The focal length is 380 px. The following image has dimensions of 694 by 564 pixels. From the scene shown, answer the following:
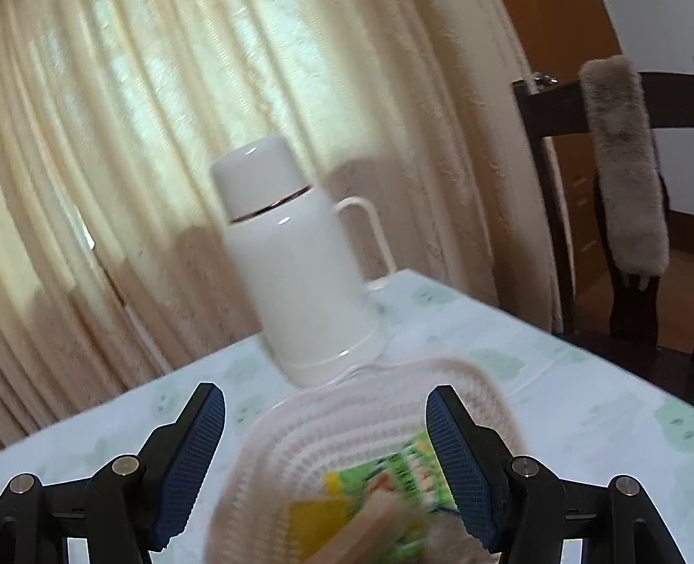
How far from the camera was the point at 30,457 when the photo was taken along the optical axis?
380 mm

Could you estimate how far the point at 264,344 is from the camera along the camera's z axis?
49.2cm

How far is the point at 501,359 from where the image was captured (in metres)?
0.318

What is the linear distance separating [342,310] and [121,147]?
28.54 inches

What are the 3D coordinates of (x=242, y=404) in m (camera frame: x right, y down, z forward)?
(-0.114, 0.135, 0.394)

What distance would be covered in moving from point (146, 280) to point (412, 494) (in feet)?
2.484

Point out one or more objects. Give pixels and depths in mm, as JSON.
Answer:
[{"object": "thermos", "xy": [296, 273], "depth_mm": 347}, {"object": "yellow packet", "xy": [315, 519], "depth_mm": 199}, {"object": "green printed packet", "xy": [398, 474], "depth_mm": 217}, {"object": "tan bar-shaped snack", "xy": [358, 544], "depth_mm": 168}]

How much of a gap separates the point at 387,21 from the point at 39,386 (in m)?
1.338

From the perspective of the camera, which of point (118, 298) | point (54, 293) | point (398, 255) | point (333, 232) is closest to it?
point (333, 232)

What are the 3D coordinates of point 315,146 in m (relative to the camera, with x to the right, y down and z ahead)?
(-0.075, -0.340, 0.909)

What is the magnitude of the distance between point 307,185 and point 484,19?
93.4cm

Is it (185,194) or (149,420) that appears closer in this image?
(149,420)

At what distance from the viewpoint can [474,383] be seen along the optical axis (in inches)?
8.61

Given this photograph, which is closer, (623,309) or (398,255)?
(623,309)

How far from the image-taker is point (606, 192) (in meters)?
0.516

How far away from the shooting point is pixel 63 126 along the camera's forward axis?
65.3cm

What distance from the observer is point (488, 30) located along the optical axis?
86.2cm

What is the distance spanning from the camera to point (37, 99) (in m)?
0.604
